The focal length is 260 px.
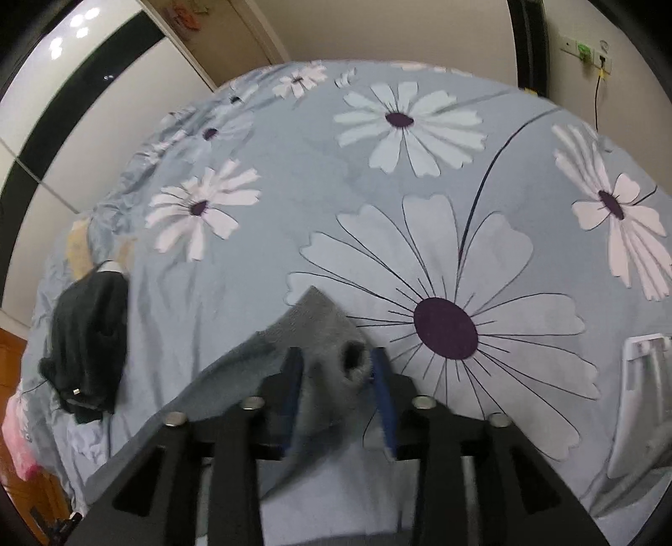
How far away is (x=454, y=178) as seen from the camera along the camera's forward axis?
0.184 metres

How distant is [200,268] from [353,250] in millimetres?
172

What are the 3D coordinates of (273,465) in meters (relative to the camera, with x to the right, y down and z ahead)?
(-0.045, 0.133, 0.156)

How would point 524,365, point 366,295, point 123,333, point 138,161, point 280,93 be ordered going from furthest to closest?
point 138,161, point 280,93, point 123,333, point 366,295, point 524,365

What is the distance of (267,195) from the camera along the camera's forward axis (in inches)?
10.12

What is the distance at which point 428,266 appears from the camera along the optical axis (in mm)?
168

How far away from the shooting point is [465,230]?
6.53 inches

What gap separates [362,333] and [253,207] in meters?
0.182

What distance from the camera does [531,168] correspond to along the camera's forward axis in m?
0.161

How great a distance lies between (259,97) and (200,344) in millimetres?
511

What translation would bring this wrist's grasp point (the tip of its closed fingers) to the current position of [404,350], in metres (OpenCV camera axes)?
(0.044, 0.002, 0.024)

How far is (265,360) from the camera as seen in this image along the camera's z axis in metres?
0.178

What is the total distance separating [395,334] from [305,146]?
23.8 centimetres

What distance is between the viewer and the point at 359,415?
15.0 centimetres

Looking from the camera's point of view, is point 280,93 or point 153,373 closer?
point 153,373

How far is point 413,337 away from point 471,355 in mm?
40

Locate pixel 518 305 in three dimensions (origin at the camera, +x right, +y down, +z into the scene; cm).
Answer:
(12.1, 1.1, 13.6)

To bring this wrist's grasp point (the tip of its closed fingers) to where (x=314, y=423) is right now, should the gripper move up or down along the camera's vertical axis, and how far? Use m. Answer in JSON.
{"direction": "down", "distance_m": 0.054}

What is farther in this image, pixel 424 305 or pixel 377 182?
pixel 377 182

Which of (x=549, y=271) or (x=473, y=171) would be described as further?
(x=473, y=171)

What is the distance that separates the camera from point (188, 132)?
19.72 inches

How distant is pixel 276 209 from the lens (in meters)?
0.243

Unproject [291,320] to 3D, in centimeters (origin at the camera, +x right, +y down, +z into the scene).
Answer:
(-3.0, 2.2, 18.1)

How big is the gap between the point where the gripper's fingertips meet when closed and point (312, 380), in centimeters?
4.2

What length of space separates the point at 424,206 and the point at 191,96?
1496mm

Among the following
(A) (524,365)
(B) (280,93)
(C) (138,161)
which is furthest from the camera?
(C) (138,161)

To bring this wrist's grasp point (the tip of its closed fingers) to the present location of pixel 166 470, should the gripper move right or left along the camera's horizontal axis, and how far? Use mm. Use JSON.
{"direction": "left", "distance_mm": 48}
